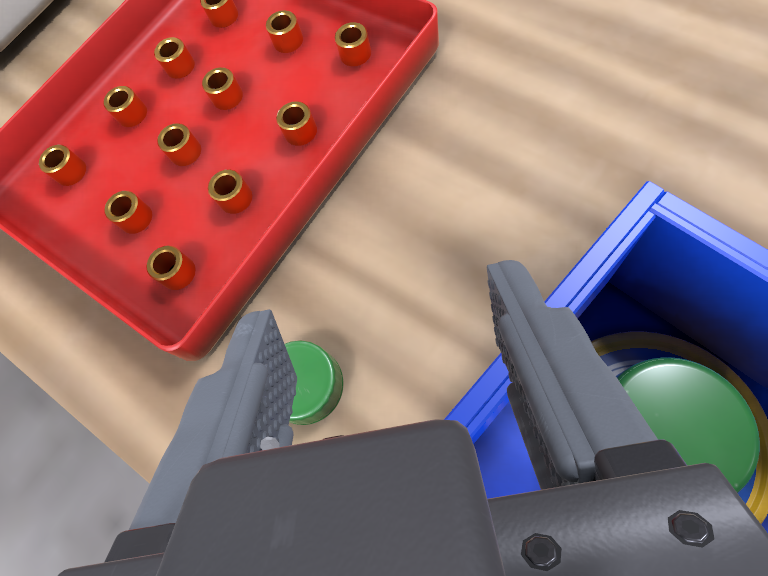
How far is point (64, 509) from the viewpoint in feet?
3.83

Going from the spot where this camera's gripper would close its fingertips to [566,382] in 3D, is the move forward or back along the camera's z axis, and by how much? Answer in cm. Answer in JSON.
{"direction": "back", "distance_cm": 5.9}

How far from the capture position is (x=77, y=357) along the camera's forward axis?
343mm

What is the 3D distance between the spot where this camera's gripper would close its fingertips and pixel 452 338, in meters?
0.16

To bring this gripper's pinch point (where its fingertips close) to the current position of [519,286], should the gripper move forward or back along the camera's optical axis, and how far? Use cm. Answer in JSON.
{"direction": "back", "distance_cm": 2.5}

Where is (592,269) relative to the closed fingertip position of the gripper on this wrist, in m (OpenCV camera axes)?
(0.090, -0.019, 0.063)

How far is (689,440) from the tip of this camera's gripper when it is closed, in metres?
0.15

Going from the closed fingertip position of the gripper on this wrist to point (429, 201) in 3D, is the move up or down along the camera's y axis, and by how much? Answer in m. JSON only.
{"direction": "up", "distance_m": 0.070}

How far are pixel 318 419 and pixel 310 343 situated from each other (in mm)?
45

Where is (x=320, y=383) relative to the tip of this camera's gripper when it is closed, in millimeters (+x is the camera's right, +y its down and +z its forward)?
(-37, 43, 132)

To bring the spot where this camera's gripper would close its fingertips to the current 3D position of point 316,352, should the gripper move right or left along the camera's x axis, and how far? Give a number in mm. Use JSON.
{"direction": "left", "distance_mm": 40}

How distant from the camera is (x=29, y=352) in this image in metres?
0.35

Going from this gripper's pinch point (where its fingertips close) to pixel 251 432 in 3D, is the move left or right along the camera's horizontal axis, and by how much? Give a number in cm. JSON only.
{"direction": "left", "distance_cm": 3.0}

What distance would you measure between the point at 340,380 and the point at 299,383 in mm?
26

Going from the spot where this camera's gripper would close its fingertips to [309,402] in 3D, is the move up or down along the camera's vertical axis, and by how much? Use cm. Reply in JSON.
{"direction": "down", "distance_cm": 5.4}

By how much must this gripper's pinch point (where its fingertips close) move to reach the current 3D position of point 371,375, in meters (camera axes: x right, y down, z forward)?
(-0.008, 0.042, 0.152)

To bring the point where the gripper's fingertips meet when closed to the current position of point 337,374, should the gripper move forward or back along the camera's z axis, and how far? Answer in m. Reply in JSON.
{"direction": "forward", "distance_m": 0.140}

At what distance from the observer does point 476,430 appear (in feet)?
0.67

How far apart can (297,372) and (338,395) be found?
0.03 meters

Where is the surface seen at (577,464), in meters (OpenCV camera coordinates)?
(0.032, 0.029, 0.084)
